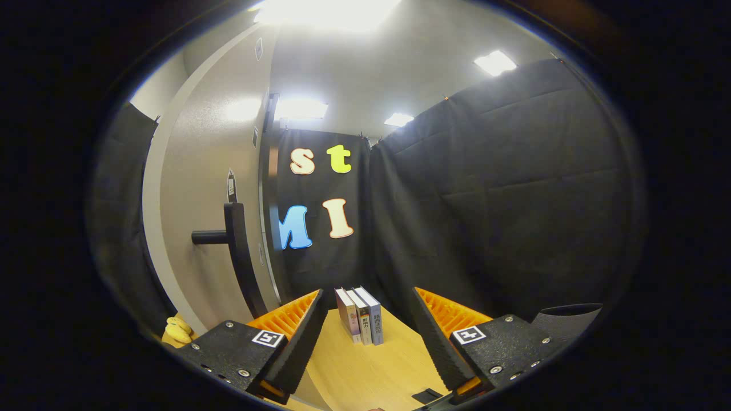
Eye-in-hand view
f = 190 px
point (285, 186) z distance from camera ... 116.0 cm
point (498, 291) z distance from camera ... 56.2 cm
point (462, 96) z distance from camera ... 64.9 cm
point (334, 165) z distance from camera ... 135.7 cm
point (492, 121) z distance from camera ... 54.7 cm
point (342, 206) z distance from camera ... 130.6 cm
